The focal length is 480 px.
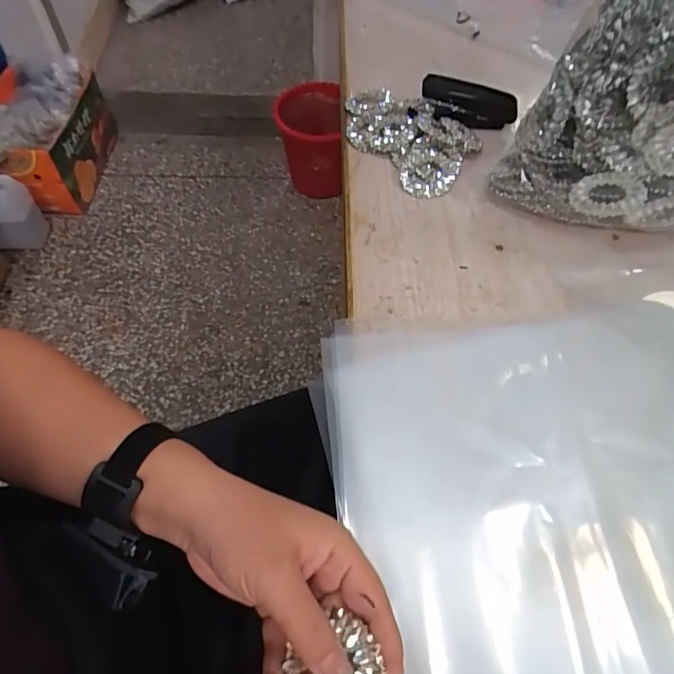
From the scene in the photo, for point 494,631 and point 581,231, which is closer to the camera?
point 494,631

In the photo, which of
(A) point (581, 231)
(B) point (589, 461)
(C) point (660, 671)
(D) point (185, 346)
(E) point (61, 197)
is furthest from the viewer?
(E) point (61, 197)

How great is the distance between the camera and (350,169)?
1.695ft

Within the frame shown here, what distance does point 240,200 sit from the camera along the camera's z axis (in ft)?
4.98

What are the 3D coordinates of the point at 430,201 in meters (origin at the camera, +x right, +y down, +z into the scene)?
(0.097, -0.141, 0.500)

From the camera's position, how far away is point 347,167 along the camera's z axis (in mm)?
516

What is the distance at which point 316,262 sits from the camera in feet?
4.62

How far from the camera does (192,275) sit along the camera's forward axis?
136.0 cm

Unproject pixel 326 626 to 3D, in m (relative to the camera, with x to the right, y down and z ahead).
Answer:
(-0.006, 0.149, 0.246)

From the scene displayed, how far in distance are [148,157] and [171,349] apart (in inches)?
29.36

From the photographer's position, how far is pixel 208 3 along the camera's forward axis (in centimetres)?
209.6

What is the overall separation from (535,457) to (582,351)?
4.04 inches

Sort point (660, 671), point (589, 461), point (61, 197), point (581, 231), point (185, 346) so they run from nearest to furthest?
1. point (660, 671)
2. point (589, 461)
3. point (581, 231)
4. point (185, 346)
5. point (61, 197)

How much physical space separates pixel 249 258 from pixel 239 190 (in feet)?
0.95

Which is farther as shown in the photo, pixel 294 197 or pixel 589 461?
pixel 294 197

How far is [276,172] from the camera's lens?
5.216ft

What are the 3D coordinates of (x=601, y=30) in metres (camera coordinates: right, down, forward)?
(0.213, -0.247, 0.388)

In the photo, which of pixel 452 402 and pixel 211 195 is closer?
pixel 452 402

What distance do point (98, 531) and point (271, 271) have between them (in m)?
1.13

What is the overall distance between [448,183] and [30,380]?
420mm

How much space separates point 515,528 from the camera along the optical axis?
0.34m

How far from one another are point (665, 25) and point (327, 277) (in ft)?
3.50

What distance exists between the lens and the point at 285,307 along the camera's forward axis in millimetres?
1323
